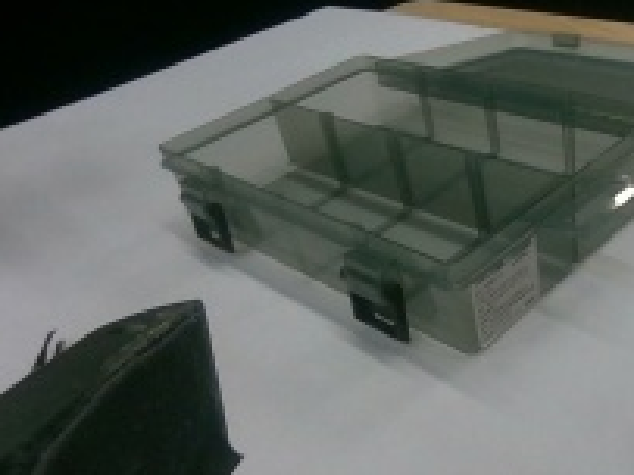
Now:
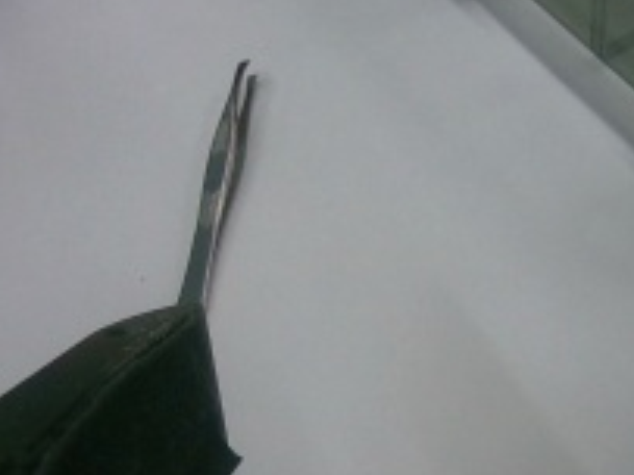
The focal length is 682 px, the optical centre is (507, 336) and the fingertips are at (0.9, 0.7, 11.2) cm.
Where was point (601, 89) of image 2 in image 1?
[310, 293]
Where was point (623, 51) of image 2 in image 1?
[325, 269]
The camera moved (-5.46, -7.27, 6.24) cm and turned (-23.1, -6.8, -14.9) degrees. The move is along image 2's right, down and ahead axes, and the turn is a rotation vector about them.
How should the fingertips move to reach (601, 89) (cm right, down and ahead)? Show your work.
In image 1: (310, 293)
Lens distortion: small
Without the rotation = (310, 293) rotated by (23.1, 6.8, 14.9) degrees = (433, -45)
Disparity in x = 433 - 601 = -168 px
Pixels from centre = 433 - 507 = -74 px
Depth = (focal length * move right - pixels from centre * move ahead) / disparity = (682 * (-5.46) - (-74) * 6.24) / (-168) = (-3723.72 - (-461.76)) / (-168) = -3261.96 / (-168) = 19.4 cm
Right of the camera = (x - centre x) * depth / focal length = (601 - 507) * 19.4 / 682 = 2.7 cm
Down from the camera = (y - centre y) * depth / focal length = (89 - 336) * 19.4 / 682 = -7.0 cm
Offset = (right, down, depth) - fingertips = (2.7, -7.0, 19.4) - (0.9, 0.7, 11.2) = (1.8, -7.7, 8.2) cm
Between the fingers? no
